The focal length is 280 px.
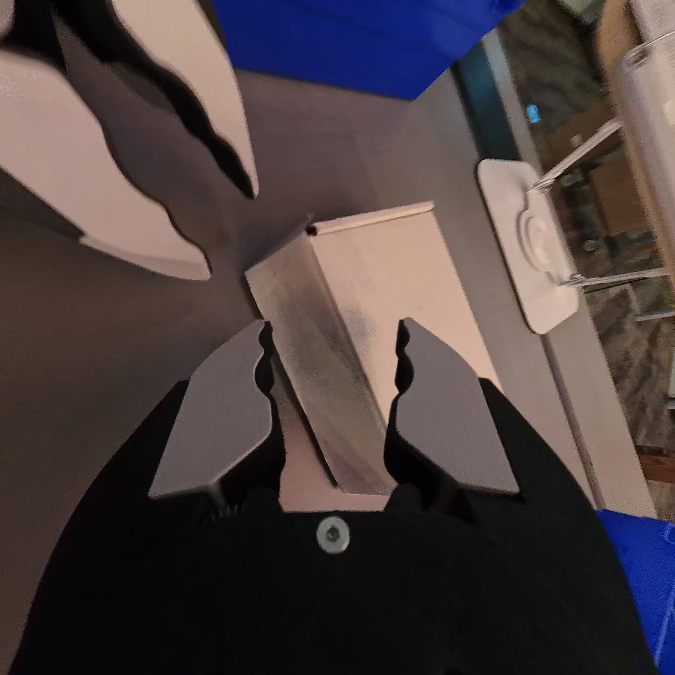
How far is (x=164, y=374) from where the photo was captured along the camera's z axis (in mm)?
147

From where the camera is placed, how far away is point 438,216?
0.288 metres

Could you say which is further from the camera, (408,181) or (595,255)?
(595,255)

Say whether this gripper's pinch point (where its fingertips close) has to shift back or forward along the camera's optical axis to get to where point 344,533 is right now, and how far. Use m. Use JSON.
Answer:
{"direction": "back", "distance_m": 0.094}

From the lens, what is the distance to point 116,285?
142 mm

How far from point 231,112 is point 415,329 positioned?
115 mm

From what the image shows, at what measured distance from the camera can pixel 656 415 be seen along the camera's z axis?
2.679 meters

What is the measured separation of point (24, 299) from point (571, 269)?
23.54 inches

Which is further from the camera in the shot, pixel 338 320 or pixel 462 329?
pixel 462 329

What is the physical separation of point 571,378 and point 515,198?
249 mm

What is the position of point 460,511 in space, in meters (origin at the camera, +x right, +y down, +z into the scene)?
(0.027, 0.038, 0.061)

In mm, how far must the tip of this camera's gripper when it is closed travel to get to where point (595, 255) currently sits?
3384

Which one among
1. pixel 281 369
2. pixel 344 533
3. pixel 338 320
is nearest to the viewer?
pixel 344 533

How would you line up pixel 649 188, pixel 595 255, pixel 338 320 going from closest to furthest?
pixel 338 320 < pixel 649 188 < pixel 595 255

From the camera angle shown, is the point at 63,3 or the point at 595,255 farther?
the point at 595,255

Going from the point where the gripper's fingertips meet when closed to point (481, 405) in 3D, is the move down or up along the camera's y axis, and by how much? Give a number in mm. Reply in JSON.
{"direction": "down", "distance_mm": 26}

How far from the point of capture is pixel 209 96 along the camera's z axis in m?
0.105

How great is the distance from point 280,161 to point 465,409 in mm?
206

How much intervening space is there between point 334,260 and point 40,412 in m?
0.146

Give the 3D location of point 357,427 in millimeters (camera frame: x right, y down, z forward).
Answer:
(11, 48, 153)

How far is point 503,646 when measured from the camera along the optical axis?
0.127 feet

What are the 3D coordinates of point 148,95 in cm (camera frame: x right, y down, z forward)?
(-8.3, -10.6, 12.4)

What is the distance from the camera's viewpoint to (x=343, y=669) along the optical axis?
3.7 centimetres

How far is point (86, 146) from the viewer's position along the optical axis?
0.079 m

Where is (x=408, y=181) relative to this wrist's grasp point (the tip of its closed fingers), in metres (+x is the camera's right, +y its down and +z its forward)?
(0.069, -0.143, 0.127)

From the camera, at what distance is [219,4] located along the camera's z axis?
0.503 ft

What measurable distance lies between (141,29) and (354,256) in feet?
0.347
